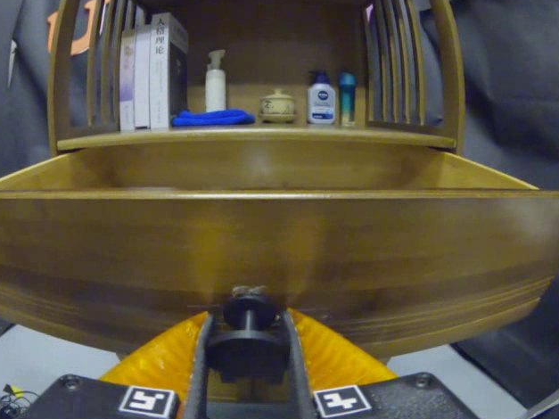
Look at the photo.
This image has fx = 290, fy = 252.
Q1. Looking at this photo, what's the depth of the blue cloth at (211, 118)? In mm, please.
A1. 477 millimetres

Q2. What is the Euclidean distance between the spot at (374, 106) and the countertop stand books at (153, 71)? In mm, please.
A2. 466 millimetres

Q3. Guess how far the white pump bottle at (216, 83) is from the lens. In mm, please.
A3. 542 millimetres

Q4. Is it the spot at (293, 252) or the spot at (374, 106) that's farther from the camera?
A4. the spot at (374, 106)

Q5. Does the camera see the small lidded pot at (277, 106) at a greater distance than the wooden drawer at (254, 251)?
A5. yes

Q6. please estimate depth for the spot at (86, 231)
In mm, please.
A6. 120 millimetres

